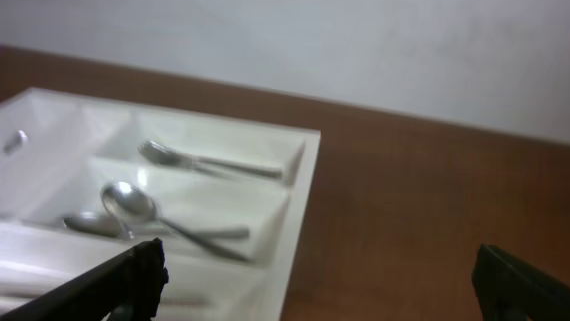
How far is the spoon at (x=127, y=202) from the end of the gripper fingers? In inches, please.
=> 14.1 inches.
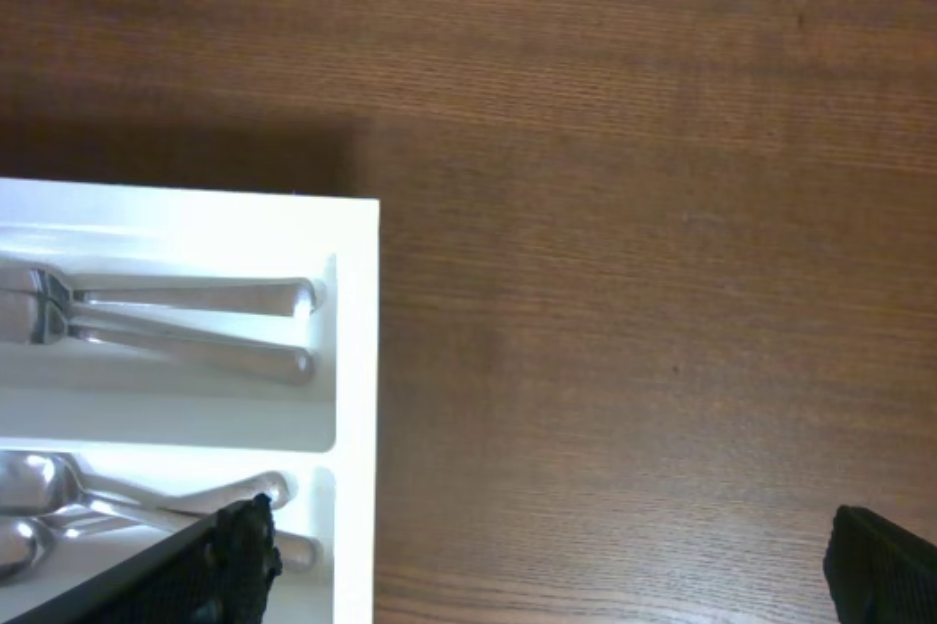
How far is the fork at (x=22, y=319) from the end of the gripper fingers? In inches, please.
=> 13.4 inches.
